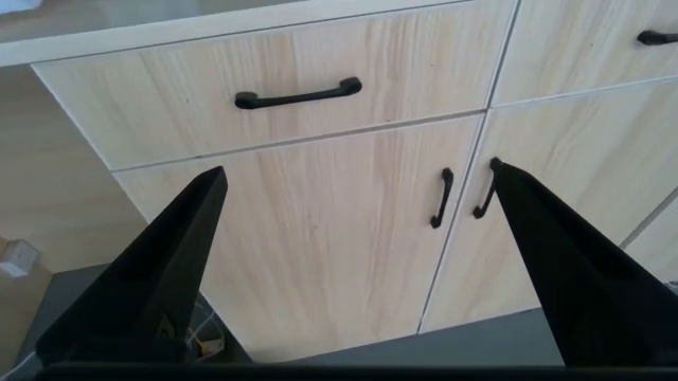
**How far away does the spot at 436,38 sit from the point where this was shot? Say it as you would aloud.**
Thirty-four centimetres

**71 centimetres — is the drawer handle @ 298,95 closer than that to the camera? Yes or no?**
Yes

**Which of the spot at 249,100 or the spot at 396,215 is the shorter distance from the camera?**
The spot at 249,100

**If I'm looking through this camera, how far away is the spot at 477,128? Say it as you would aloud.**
Forty-six centimetres

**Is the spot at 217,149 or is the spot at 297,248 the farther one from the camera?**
The spot at 297,248

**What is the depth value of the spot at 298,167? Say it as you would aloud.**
Forty-four centimetres

